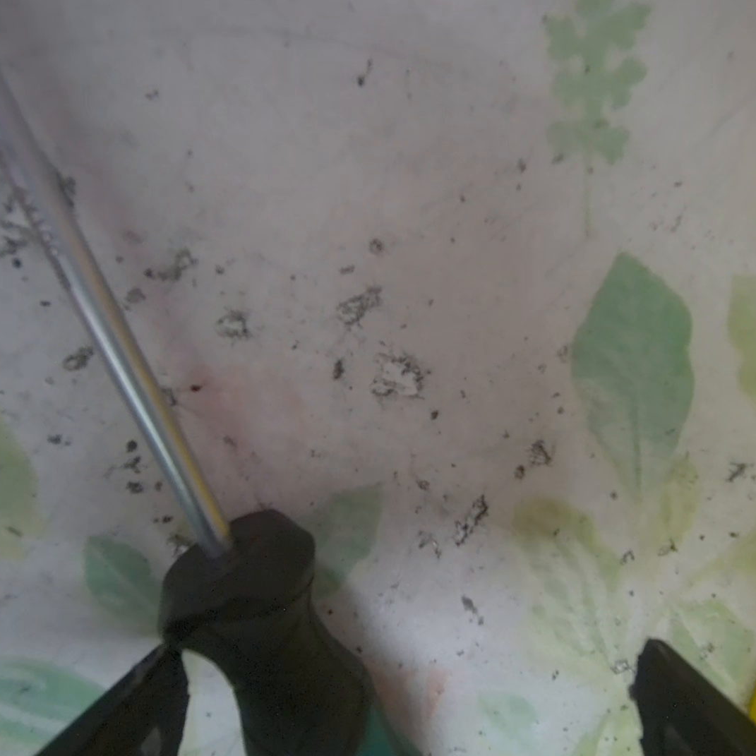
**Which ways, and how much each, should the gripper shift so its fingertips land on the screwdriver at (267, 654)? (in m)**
left 0.027 m, up 0.011 m and back 0.003 m

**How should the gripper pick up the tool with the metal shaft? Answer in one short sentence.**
Grip it firmly around its thick handle rather than by the thin shaft.

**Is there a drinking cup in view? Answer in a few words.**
No, there's no cup.

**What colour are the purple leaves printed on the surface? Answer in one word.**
Green

